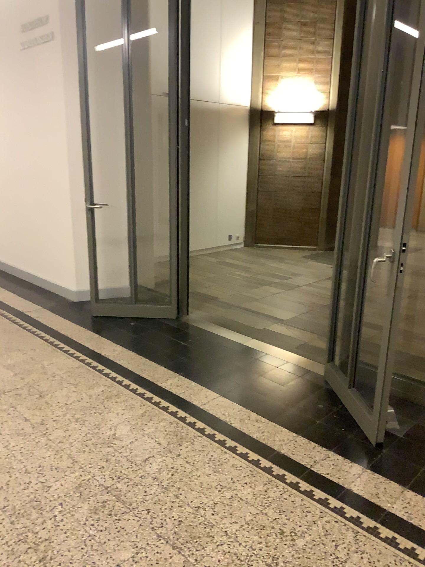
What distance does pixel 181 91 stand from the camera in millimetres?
4020

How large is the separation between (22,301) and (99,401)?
2271 mm

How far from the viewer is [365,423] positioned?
8.66 feet

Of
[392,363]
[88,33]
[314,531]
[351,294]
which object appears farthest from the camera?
[88,33]

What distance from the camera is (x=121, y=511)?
204 centimetres

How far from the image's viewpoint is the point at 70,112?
4.50 m

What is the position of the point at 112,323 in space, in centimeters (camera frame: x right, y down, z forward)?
(-88, 41, 423)

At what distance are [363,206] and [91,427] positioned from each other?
2077mm

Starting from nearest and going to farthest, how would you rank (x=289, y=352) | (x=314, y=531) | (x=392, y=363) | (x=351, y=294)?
(x=314, y=531)
(x=392, y=363)
(x=351, y=294)
(x=289, y=352)

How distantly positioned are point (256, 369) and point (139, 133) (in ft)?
9.32

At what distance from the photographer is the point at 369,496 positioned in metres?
2.15

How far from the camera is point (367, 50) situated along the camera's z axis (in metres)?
2.74

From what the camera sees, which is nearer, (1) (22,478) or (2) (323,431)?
(1) (22,478)

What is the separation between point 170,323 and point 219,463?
1984 mm

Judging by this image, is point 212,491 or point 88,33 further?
point 88,33

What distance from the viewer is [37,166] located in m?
4.97

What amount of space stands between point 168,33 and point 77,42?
96 cm

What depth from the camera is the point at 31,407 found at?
2.84 m

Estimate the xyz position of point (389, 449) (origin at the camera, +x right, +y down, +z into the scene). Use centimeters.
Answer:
(94, 91, 250)

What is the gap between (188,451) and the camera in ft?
8.08

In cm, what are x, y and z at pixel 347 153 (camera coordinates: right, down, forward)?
(84, -77, 292)

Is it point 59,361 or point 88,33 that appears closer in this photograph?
point 59,361

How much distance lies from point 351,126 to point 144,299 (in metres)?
2.69
